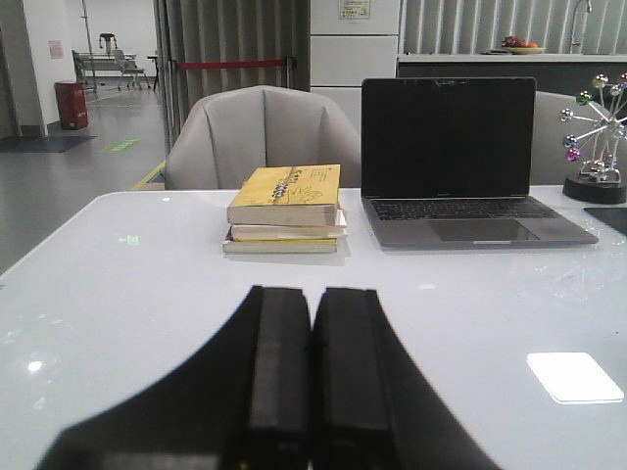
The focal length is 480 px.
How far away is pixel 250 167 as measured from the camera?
1.184 metres

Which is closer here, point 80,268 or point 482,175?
point 80,268

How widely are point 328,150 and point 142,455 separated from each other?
3.672ft

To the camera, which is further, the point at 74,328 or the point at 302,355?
the point at 74,328

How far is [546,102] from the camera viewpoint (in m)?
1.131

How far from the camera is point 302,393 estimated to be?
81mm

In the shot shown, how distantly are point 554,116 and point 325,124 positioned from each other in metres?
0.527

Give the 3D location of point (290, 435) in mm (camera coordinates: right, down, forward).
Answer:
(-4, 33, 73)

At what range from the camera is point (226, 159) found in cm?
115.6

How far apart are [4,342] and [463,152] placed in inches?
27.94

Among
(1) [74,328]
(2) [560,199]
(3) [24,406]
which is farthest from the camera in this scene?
(2) [560,199]

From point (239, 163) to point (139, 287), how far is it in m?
0.642

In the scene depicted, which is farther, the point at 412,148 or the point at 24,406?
the point at 412,148

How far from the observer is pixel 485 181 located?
33.50 inches

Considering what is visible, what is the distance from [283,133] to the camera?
118.7cm

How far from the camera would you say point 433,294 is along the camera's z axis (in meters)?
0.545

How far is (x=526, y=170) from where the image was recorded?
0.851 meters

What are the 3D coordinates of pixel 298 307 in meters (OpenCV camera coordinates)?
(-0.004, 0.021, 0.109)

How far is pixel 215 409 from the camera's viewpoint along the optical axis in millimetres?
70

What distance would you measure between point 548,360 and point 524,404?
2.76 inches

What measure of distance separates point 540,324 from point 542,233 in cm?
23.7

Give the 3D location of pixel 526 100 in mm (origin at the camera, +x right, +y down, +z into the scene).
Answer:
(363, -193, 828)

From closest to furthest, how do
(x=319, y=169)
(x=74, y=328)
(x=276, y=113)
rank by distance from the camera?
(x=74, y=328) < (x=319, y=169) < (x=276, y=113)
